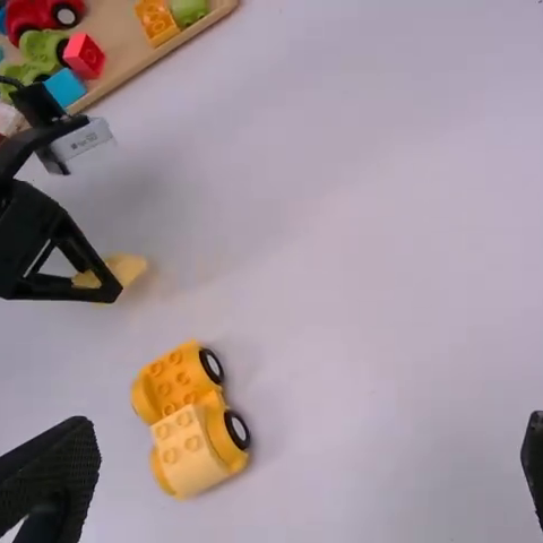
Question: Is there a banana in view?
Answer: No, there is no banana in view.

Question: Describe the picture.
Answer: A yellow toy car with a pale yellow block on it sits on a white surface, with black gripper parts around it and a tray of colorful toy cars and blocks in the top left corner.

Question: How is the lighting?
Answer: Fairly bright, with soft shadows.

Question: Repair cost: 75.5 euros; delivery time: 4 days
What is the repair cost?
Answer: The repair cost is 75.5 euros.

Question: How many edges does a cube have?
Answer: A cube has 12 edges.

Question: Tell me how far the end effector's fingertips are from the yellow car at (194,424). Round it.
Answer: That's about 20 centimetres.

